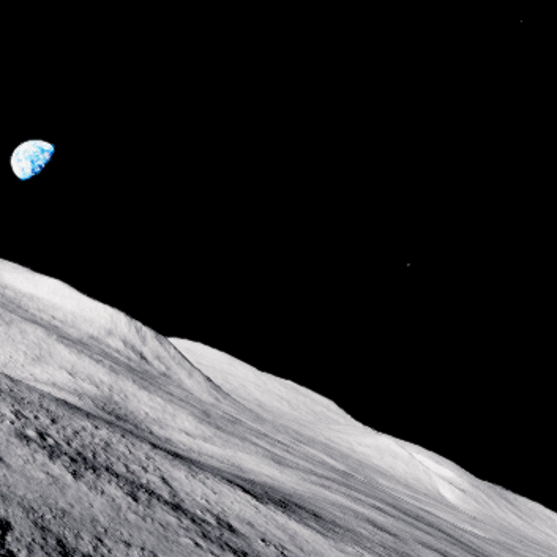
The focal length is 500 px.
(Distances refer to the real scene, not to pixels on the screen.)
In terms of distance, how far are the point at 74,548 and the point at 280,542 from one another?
63.2ft

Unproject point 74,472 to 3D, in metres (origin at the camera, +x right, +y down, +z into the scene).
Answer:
(-11.93, 11.55, 27.56)

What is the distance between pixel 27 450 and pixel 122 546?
427 inches

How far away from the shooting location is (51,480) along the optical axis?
80.3 ft

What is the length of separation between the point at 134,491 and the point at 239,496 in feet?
50.2

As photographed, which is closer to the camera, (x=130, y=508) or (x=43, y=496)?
(x=43, y=496)

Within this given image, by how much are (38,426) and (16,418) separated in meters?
1.61

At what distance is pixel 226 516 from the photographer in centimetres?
3365

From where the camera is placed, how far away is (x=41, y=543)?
1710 centimetres

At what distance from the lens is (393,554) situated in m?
49.4

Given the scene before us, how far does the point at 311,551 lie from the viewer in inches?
1386

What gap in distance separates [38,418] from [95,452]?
562 cm

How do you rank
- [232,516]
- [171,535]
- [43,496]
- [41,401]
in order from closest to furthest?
[43,496] < [171,535] < [232,516] < [41,401]

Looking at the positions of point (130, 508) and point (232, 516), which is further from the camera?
point (232, 516)

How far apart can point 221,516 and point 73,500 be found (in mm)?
12925

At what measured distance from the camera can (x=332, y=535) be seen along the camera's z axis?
146 ft

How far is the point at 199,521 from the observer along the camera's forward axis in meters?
29.5

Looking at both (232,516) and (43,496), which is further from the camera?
(232,516)

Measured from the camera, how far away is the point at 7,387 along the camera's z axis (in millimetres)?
41916

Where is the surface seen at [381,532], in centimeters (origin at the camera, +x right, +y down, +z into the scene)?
(1242, 3212, 6146)

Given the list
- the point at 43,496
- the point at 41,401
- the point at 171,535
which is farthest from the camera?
the point at 41,401

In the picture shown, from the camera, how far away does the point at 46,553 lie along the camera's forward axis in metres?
16.5

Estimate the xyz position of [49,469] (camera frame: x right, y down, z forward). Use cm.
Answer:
(-1271, 1078, 2604)
